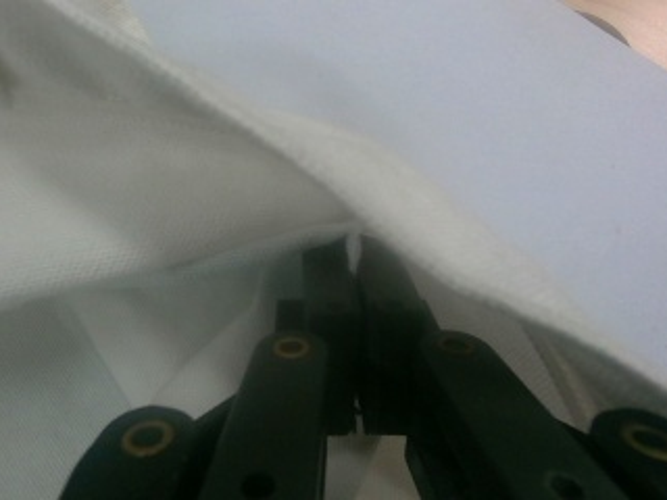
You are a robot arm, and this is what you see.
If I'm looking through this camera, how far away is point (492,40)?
19.5 centimeters.
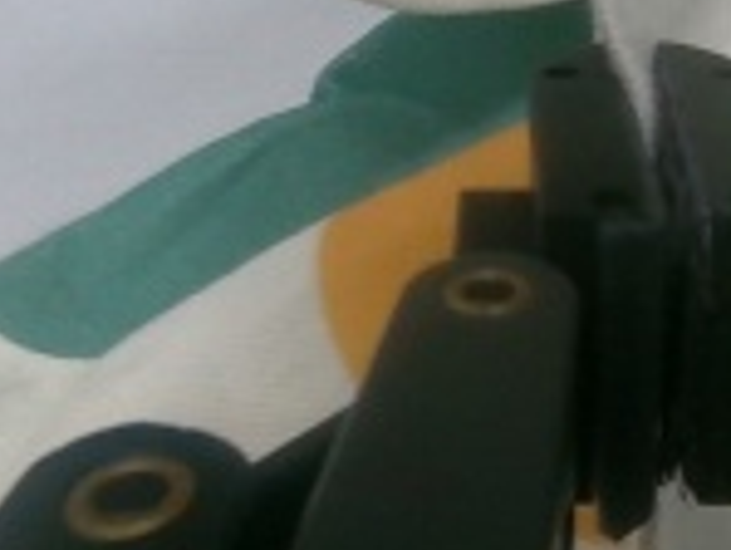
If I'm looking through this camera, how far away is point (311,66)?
20.7 centimeters.
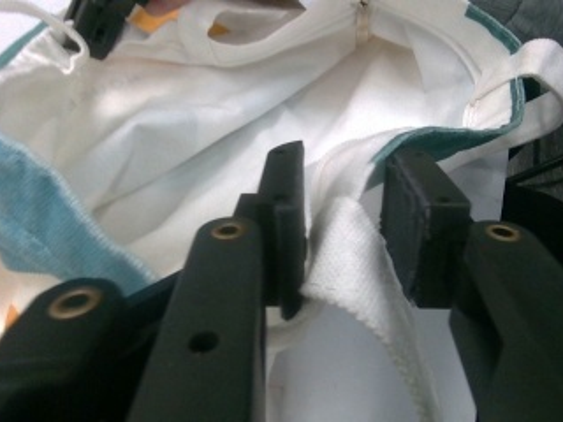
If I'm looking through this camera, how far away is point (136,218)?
23.4 centimeters.
